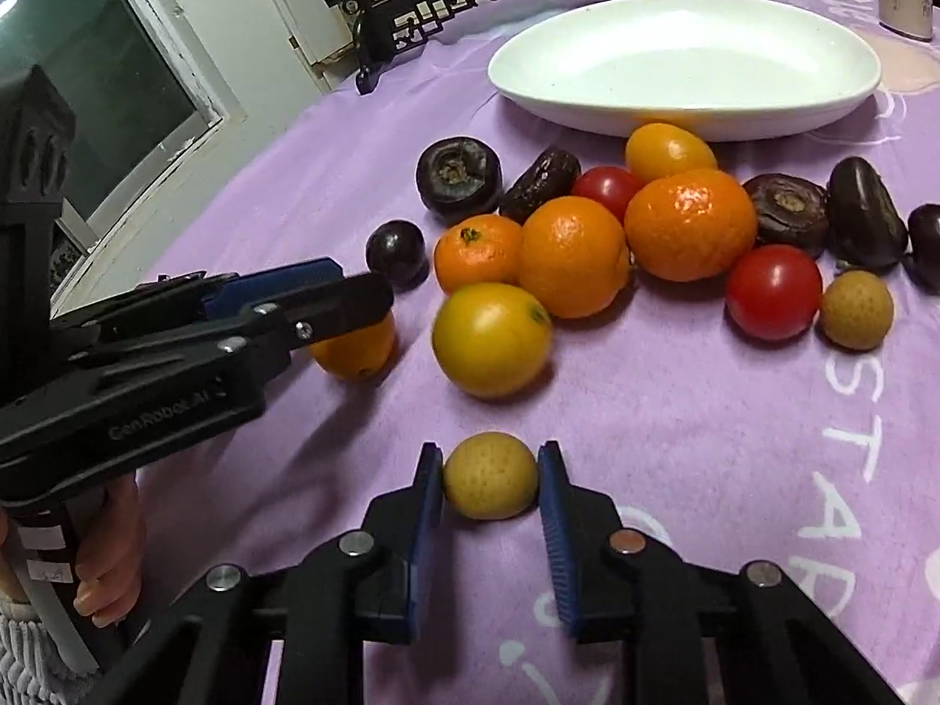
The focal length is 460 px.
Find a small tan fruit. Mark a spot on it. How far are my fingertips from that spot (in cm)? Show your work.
Where the fingertips would meet: at (498, 467), depth ≈ 12.9 cm
Small tan fruit: at (491, 475), depth ≈ 11.3 cm
Ahead = object depth − fingertip depth = 11.3 − 12.9 = -1.6 cm
Right of the fingertips ≈ -0.2 cm
Down from the fingertips ≈ -0.2 cm
Total distance = √(ahead² + right² + down²) = √((-1.6)² + (-0.2)² + (-0.2)²) = 1.6 cm
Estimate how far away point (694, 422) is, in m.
0.122
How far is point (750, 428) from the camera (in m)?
0.114
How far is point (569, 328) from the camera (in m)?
0.159
